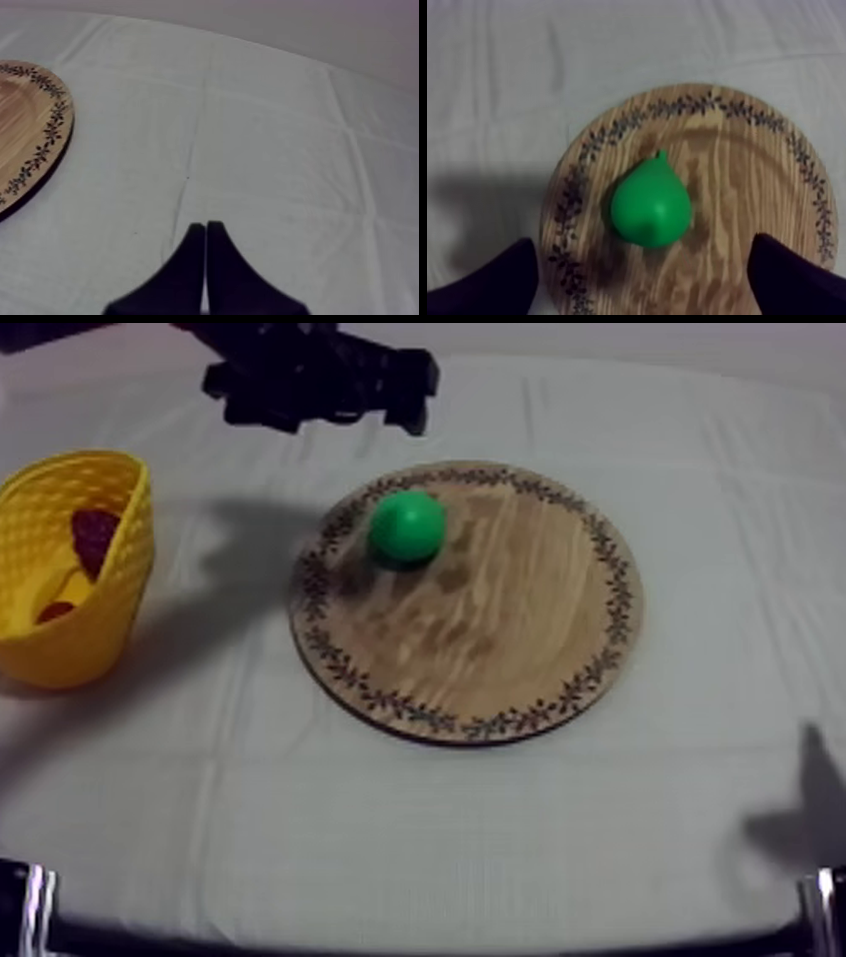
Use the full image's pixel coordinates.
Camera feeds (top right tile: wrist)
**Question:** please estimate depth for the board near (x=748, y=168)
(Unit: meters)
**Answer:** 0.346 meters

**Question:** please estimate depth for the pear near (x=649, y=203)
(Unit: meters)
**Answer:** 0.290 meters

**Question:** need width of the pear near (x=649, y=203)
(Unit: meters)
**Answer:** 0.076 meters

